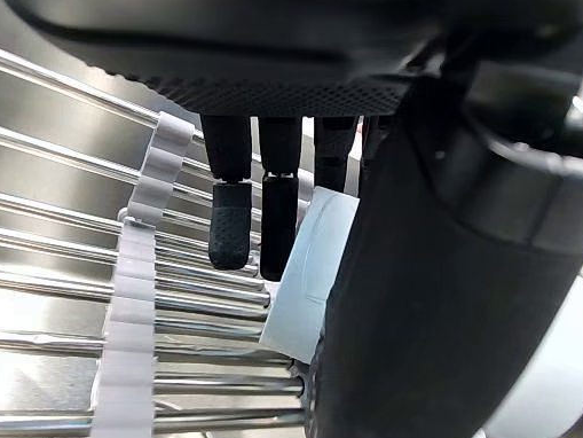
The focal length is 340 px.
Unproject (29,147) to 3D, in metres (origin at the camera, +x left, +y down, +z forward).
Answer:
(0.140, -0.038, 0.189)

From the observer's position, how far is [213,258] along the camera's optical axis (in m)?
0.142

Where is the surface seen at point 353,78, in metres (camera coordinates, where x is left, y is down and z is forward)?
(-0.011, -0.024, 0.058)

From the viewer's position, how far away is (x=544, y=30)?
44 millimetres

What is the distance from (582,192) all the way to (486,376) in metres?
0.036

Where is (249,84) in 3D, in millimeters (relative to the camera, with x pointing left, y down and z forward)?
(9, -28, 71)

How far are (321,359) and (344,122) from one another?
8.3 cm

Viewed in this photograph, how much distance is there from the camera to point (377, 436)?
0.232ft

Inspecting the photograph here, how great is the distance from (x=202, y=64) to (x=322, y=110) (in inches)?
1.27

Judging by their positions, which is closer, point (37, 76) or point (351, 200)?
point (351, 200)

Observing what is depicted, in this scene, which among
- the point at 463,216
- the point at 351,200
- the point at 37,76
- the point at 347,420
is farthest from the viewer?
the point at 37,76

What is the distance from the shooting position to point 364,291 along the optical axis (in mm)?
62

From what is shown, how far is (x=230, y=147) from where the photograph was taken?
0.439 ft

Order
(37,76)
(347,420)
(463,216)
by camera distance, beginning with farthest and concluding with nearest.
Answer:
1. (37,76)
2. (347,420)
3. (463,216)

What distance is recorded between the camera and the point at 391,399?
0.066 meters

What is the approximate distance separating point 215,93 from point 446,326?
2.58 inches

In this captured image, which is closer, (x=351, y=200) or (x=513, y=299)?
(x=513, y=299)

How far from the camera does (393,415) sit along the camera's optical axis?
0.068m

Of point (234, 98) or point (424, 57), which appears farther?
point (234, 98)

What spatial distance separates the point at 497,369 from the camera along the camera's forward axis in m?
0.060

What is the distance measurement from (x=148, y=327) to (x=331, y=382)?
0.078m

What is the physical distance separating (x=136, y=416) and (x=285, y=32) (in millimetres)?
98

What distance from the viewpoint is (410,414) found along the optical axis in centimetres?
6.7
